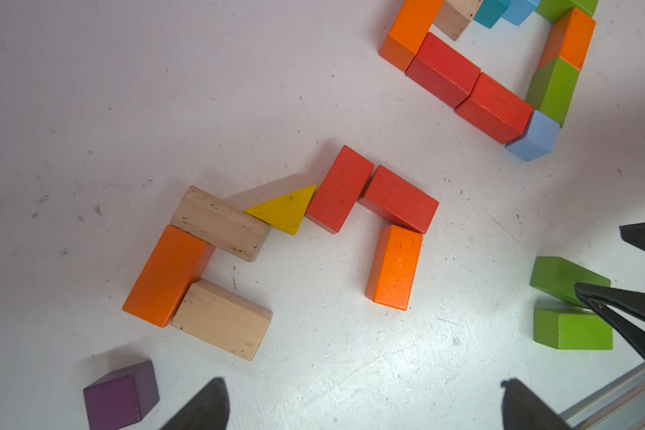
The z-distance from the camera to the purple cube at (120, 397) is 20 centimetres.
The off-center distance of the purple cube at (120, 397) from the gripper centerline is 15 centimetres left.
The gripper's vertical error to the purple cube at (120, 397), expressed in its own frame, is 9 centimetres down.
